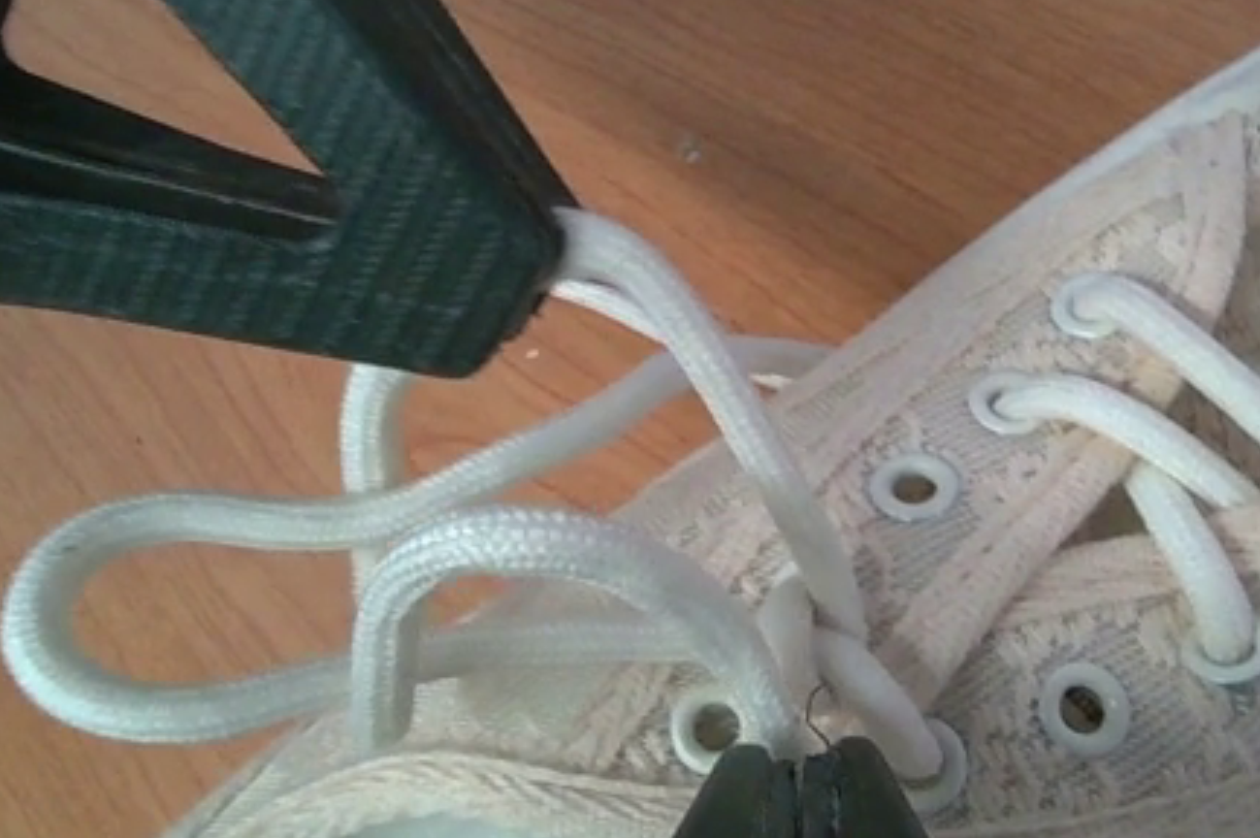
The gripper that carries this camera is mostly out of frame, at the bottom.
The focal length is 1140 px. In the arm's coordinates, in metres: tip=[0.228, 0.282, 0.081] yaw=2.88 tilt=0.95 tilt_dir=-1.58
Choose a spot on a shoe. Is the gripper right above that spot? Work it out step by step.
Shoe: pixel (1238, 539)
Spot straight below the gripper: (796, 803)
Offset right in the image: about 0.039 m
Offset up in the image: about 0.026 m
Image right, in the arm's axes = (cos(yaw), sin(yaw)) = (cos(2.88), sin(2.88)) = (-0.966, 0.259)
Image up, in the arm's axes = (-sin(yaw), cos(yaw)) = (-0.259, -0.966)
Move = offset right * image right + offset up * image up = 0.039 * (-0.966, 0.259) + 0.026 * (-0.259, -0.966) = (-0.044, -0.015) m
Target = tip + move = (0.228, 0.282) + (-0.044, -0.015) = (0.184, 0.267) m
Length of the move = sqrt((-0.044)^2 + (-0.015)^2) = 0.046 m
Lined up (within 0.02 m)? 0.046 >= 0.02, so no
